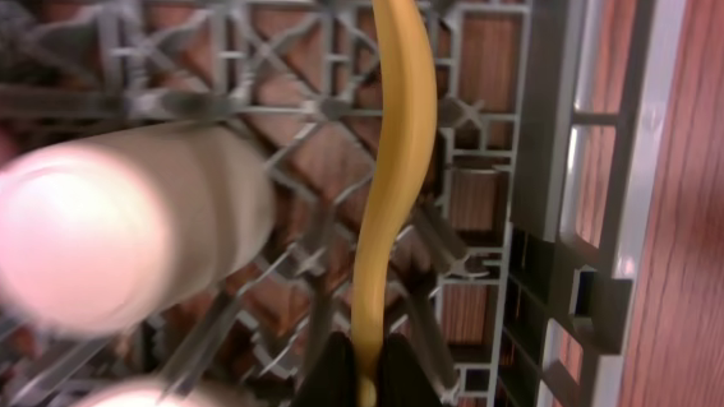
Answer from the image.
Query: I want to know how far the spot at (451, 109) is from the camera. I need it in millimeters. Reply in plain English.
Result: The distance from the camera to the spot at (451, 109) is 207 millimeters.
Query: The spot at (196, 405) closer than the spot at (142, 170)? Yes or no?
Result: No
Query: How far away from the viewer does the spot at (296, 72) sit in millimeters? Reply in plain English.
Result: Seen from the camera, the spot at (296, 72) lies at a depth of 211 millimeters.
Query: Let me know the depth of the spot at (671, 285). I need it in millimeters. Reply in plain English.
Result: The distance between the lens and the spot at (671, 285) is 255 millimeters.
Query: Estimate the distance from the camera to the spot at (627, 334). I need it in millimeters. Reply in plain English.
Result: The spot at (627, 334) sits 147 millimeters from the camera.
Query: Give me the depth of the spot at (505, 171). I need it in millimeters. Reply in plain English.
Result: Seen from the camera, the spot at (505, 171) lies at a depth of 224 millimeters.
